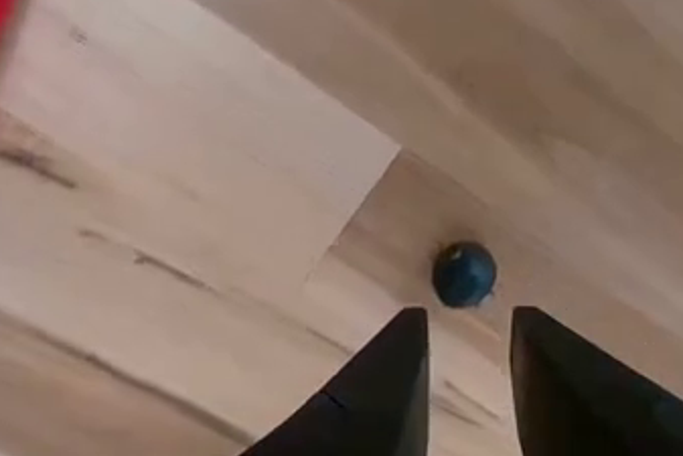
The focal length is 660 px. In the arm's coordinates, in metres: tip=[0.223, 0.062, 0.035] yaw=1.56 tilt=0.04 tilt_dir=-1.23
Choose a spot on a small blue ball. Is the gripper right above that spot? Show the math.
Small blue ball: pixel (463, 274)
Spot straight below the gripper: (469, 224)
Gap right in the picture ~ -0.002 m
Gap up in the picture ~ -0.008 m
Picture right, in the arm's axes = (cos(yaw), sin(yaw)) = (cos(1.56), sin(1.56)) = (0.011, 1.000)
Picture up, in the arm's axes = (-sin(yaw), cos(yaw)) = (-1.000, 0.011)
Move = gap right * picture right + gap up * picture up = -0.002 * (0.011, 1.000) + (-0.008) * (-1.000, 0.011) = (0.008, -0.002) m
Goal = tip + move = (0.223, 0.062) + (0.008, -0.002) = (0.231, 0.060) m
Distance to move = sqrt(0.008**2 + (-0.002)**2) = 0.008 m
Lined up (within 0.02 m)? 0.008 < 0.02, so yes
